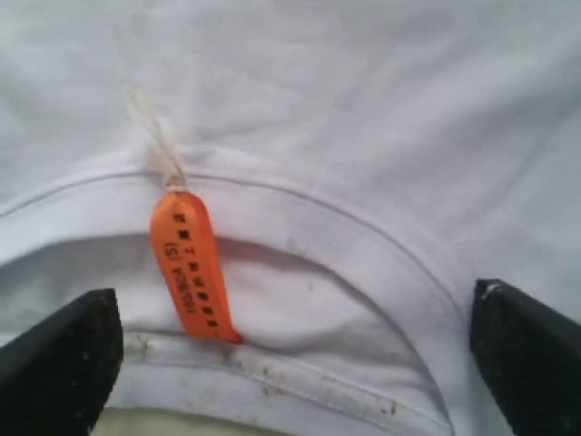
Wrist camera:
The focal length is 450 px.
Q1. Would the point at (x=173, y=331) be more than 6 centimeters from the camera in this shot?
(A) Yes
(B) No
A1. (A)

Q2. Find the distance between the point at (x=185, y=284) and the point at (x=280, y=236).
(A) 3 centimeters
(B) 7 centimeters
A2. (A)

Q3. For this image, determine the depth of the point at (x=495, y=305).
(A) 5 centimeters
(B) 2 centimeters
(C) 1 centimeter
(D) 11 centimeters
A3. (D)

Q4. What's the spatial distance between the point at (x=568, y=202) and the point at (x=74, y=128)?
(A) 8 centimeters
(B) 4 centimeters
(C) 15 centimeters
A4. (C)

Q5. Can you estimate how far the point at (x=495, y=305) is from the point at (x=24, y=310)?
(A) 8 centimeters
(B) 14 centimeters
A5. (B)

Q6. Camera-to-point at (x=24, y=310) range?
(A) 3 centimeters
(B) 15 centimeters
(C) 1 centimeter
(D) 7 centimeters
A6. (B)

